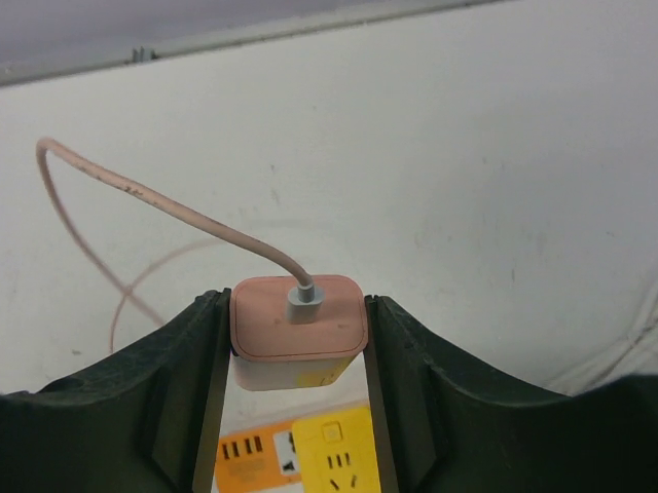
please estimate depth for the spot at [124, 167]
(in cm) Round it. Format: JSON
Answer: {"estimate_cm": 52}
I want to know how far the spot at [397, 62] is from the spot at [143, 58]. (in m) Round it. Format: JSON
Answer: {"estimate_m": 0.32}
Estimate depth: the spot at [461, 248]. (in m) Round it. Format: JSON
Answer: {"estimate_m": 0.41}
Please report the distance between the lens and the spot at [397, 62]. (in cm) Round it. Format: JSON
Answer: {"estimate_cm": 46}
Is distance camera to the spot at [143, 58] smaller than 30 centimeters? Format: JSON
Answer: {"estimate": false}
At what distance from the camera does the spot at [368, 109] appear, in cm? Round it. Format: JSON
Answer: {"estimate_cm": 46}
